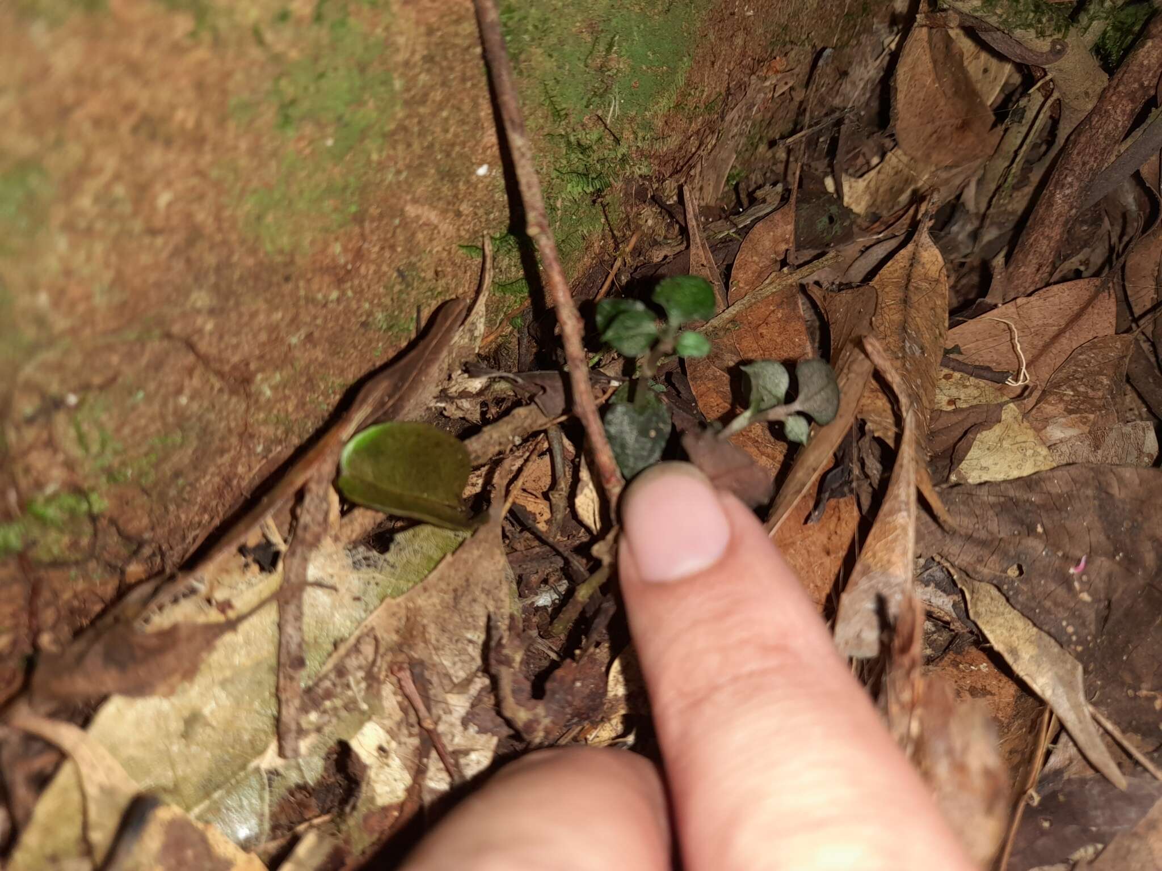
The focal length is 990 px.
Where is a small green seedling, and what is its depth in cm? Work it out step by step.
Pixel: (669, 338)
Endpoints: (602, 338), (837, 405)
Size in the image = √((837 − 602)² + (405 − 338)²) = 244 px
True size ≈ 3.3 cm
Distance from the camera = focal length × true size / size in the image = 990 × 3.3 / 244 = 13.4 cm
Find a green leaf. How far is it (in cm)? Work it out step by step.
Pixel: (407, 473)
Endpoints: (343, 454), (463, 489)
Size in the image = √((463 − 343)² + (489 − 454)²) = 125 px
True size ≈ 1.6 cm
Distance from the camera = focal length × true size / size in the image = 990 × 1.6 / 125 = 12.7 cm
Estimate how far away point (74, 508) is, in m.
0.112
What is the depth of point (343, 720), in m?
0.126
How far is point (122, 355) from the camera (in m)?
0.107
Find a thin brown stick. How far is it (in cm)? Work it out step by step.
Pixel: (293, 604)
Endpoints: (281, 755), (319, 465)
Size in the image = √((319 − 281)² + (755 − 465)²) = 292 px
True size ≈ 3.7 cm
Distance from the camera = focal length × true size / size in the image = 990 × 3.7 / 292 = 12.5 cm
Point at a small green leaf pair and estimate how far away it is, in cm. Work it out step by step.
Pixel: (775, 393)
Endpoints: (723, 430), (838, 389)
Size in the image = √((838 − 723)² + (430 − 389)²) = 122 px
True size ≈ 1.7 cm
Distance from the camera = focal length × true size / size in the image = 990 × 1.7 / 122 = 13.8 cm
